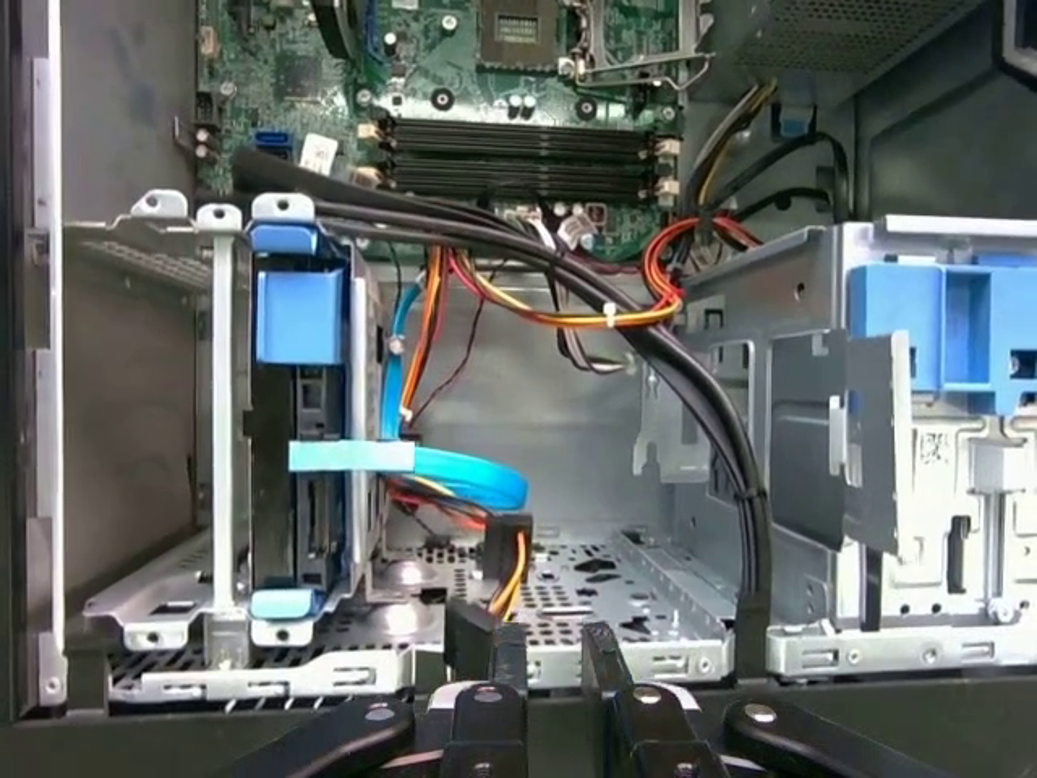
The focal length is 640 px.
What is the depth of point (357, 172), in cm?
30.4
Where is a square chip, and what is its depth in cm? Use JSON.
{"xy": [516, 28], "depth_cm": 32.9}
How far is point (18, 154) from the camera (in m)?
0.163
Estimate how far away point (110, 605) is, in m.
0.188
